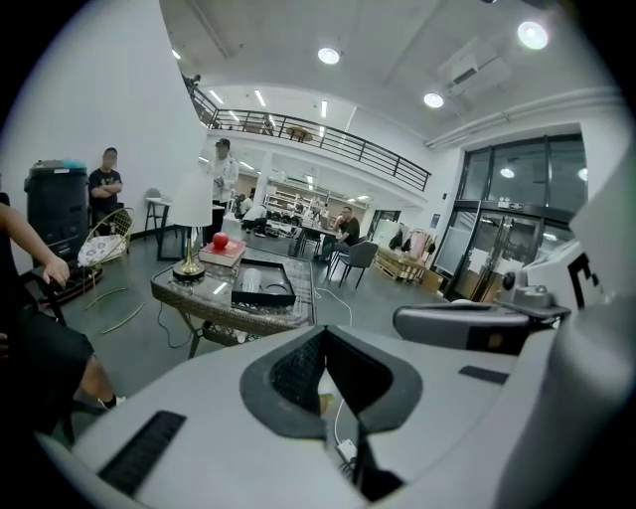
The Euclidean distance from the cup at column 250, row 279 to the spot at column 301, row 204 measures 472 cm.
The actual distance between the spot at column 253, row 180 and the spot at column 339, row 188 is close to 304 cm.
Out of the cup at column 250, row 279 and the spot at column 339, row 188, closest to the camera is the cup at column 250, row 279.
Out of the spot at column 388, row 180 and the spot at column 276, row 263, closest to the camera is the spot at column 276, row 263.
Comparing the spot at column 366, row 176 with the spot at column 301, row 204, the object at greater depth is the spot at column 301, row 204.
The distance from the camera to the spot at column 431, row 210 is 403 cm.
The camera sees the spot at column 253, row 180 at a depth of 450 cm.
